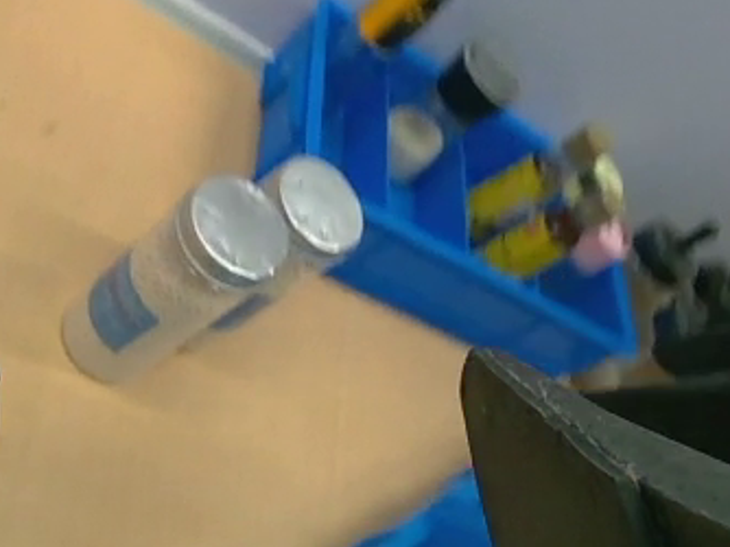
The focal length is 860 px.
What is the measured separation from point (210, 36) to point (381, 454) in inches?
14.25

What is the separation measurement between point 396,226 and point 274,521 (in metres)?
0.21

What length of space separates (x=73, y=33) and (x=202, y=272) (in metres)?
0.29

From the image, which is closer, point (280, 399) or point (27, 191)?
point (27, 191)

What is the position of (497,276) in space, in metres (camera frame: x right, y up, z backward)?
(0.096, -0.002, -0.648)

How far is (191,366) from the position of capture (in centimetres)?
53.2

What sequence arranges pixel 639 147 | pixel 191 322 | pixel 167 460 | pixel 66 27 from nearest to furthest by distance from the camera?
1. pixel 191 322
2. pixel 167 460
3. pixel 66 27
4. pixel 639 147

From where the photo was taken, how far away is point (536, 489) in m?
0.12

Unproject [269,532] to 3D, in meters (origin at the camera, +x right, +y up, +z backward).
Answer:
(-0.059, -0.158, -0.520)

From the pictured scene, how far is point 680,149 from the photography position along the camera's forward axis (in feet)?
2.68

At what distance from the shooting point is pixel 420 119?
721 millimetres

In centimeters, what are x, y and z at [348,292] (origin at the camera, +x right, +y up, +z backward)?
(-1.4, -1.4, -66.1)

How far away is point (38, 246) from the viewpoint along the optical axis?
49.5 centimetres

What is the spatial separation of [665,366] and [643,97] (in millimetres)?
406

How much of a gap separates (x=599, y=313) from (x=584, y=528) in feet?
2.25

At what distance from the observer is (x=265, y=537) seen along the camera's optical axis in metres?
0.52

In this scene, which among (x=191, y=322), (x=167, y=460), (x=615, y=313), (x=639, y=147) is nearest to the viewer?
(x=191, y=322)

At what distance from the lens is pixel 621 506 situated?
0.292 ft

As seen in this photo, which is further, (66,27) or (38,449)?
(66,27)

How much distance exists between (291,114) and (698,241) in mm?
408

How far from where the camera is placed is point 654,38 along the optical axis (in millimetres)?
719

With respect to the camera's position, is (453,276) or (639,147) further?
(639,147)

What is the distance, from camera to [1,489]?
1.377 feet
